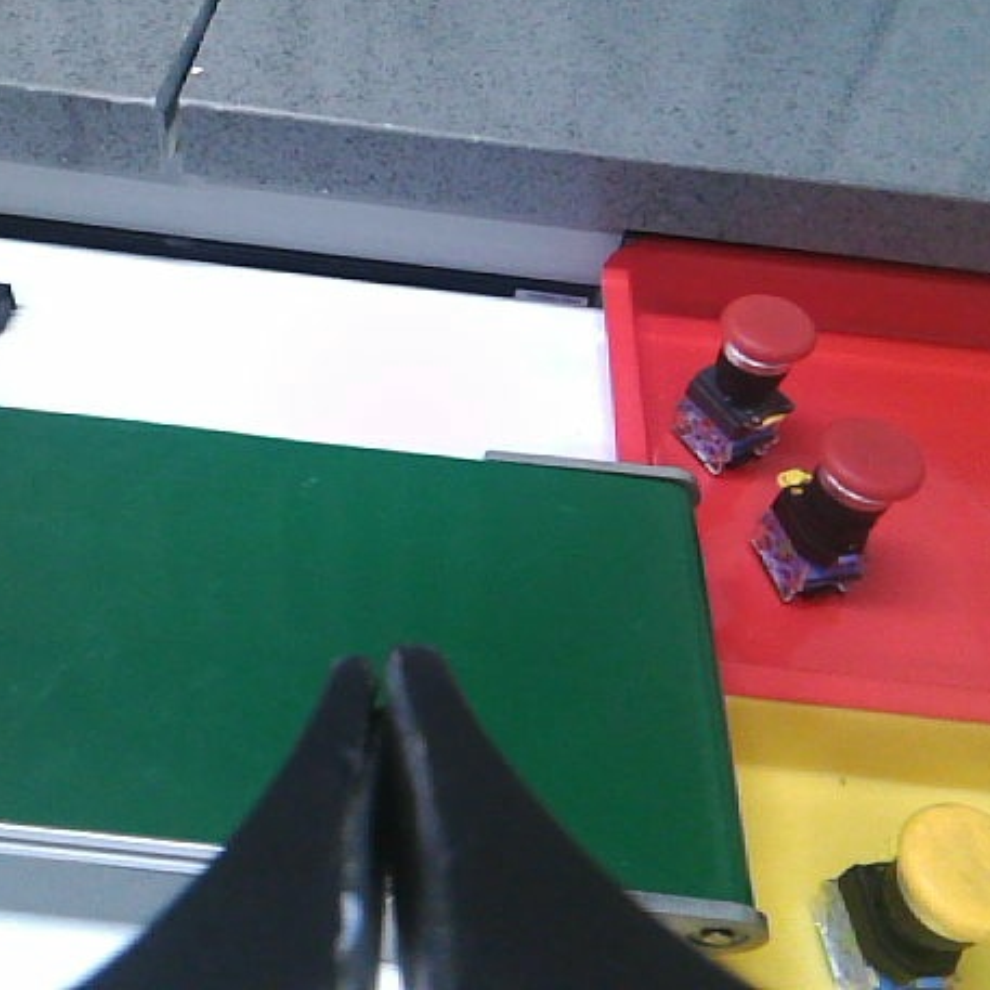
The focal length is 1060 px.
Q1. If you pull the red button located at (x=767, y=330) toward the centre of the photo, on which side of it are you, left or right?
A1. Left.

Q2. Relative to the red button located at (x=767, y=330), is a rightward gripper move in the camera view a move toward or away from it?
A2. Toward.

